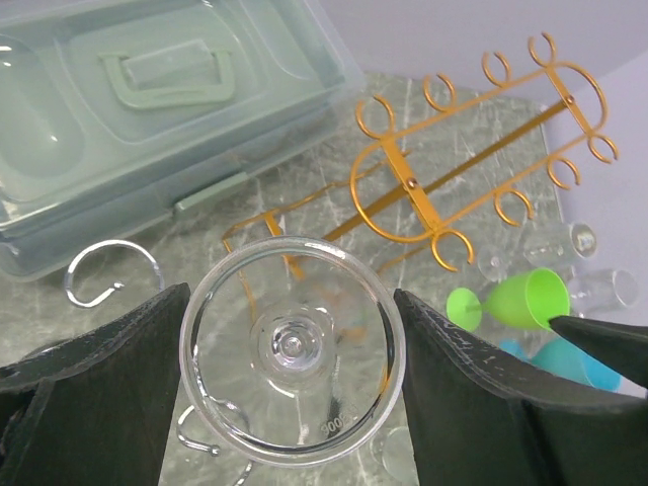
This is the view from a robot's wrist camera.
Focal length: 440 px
Is the camera closer to point (340, 449) than to point (631, 354)?
Answer: yes
Find the distance between point (36, 194) and the camera. Roughly is fine.
Answer: 332 mm
Please determine how far apart point (36, 194) and point (340, 449) are. Roughly is fine.
Answer: 322 mm
How far into the scene is point (153, 67), counting from the camera? Roughly is fine.
Answer: 393 mm
